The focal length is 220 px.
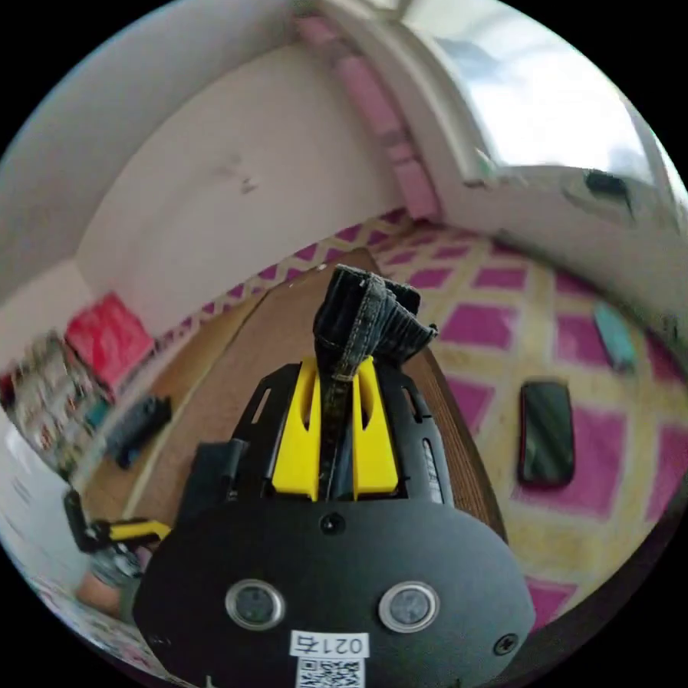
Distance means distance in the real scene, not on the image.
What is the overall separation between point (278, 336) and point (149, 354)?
3.024 meters

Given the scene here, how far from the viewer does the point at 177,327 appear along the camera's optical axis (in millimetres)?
2539

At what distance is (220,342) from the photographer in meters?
1.428

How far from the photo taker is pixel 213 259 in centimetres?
209.9

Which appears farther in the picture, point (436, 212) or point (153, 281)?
point (153, 281)

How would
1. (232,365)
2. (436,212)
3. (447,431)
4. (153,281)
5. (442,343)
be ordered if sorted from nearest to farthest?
(447,431) < (442,343) < (232,365) < (436,212) < (153,281)

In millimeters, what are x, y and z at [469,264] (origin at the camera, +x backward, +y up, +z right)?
(-900, 382, 590)

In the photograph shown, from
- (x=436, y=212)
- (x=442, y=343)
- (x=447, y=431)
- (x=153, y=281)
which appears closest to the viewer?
(x=447, y=431)

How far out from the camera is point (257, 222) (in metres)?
1.929

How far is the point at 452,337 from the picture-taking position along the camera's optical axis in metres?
0.584

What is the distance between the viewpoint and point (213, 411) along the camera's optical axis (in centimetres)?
74.2

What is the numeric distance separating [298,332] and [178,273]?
2.293 meters

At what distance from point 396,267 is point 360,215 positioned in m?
1.079

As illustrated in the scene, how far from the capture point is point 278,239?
2037 millimetres

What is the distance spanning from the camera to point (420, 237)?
1551mm

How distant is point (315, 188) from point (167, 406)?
211.9 centimetres

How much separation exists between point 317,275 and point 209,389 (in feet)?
4.066

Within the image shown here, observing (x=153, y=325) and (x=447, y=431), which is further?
(x=153, y=325)

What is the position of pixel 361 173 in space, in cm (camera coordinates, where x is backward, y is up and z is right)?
(-172.0, 162.0, 17.4)

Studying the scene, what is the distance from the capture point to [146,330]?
99.74 inches

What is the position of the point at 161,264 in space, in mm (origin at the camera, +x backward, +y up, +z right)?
(-2040, 1027, -2256)

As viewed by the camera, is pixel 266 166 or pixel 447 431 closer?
pixel 447 431

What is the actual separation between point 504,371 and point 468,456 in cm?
22.9
